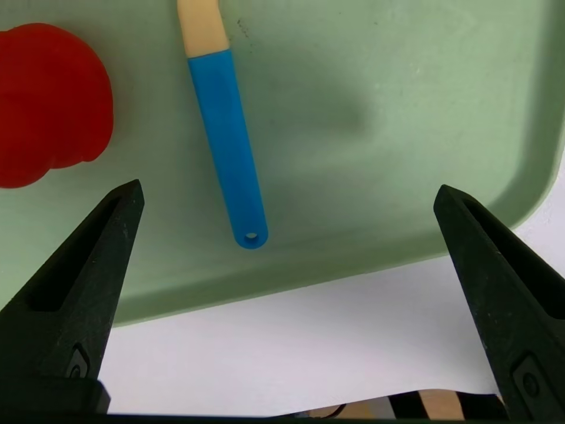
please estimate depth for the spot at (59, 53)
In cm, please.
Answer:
10.8
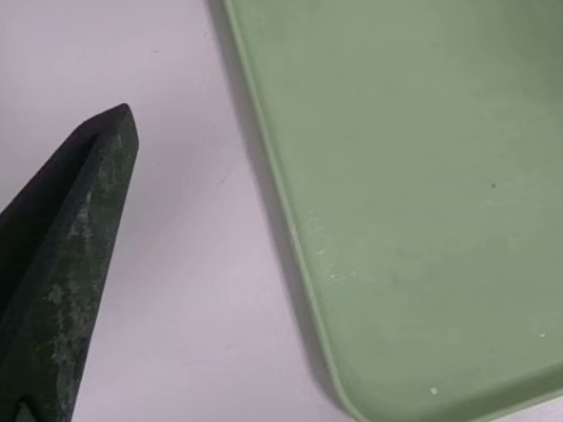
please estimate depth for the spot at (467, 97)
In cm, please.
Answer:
28.2
